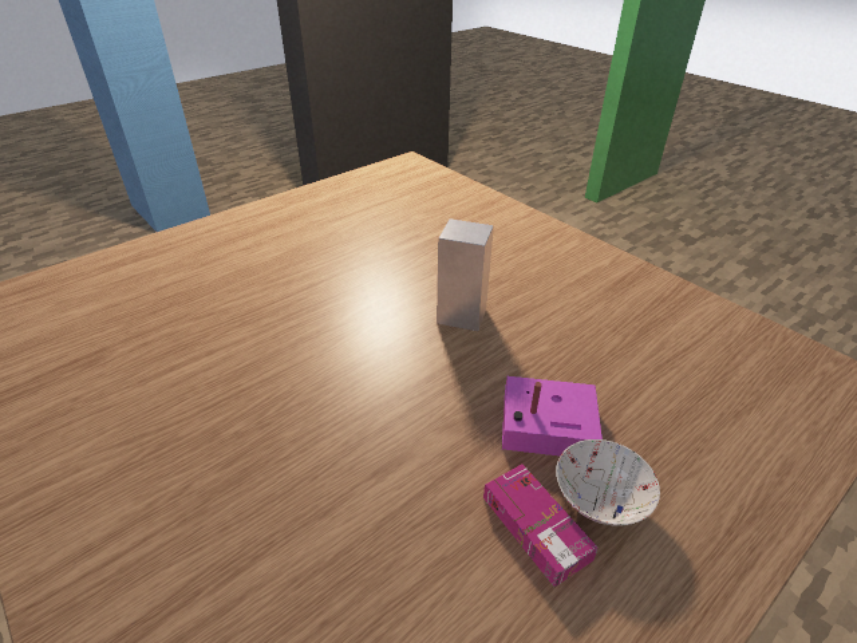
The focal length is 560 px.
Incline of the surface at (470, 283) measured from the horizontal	90 degrees
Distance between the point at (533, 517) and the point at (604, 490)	4.1 inches
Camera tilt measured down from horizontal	39 degrees
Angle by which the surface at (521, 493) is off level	0 degrees
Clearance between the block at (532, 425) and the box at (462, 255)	5.4 inches
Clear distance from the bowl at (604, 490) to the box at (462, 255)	10.6 inches
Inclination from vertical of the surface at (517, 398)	90 degrees
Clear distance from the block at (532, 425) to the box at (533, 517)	1.5 inches
